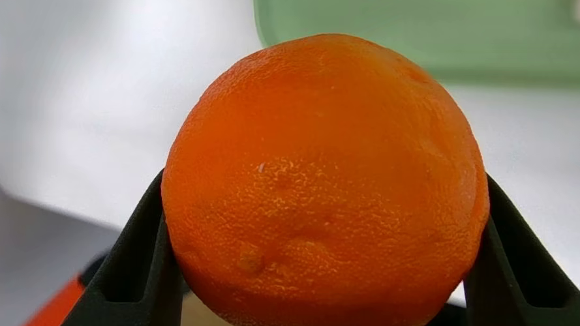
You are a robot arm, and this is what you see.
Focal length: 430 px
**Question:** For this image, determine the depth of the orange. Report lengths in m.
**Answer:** 0.07

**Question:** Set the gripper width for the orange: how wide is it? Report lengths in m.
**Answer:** 0.06

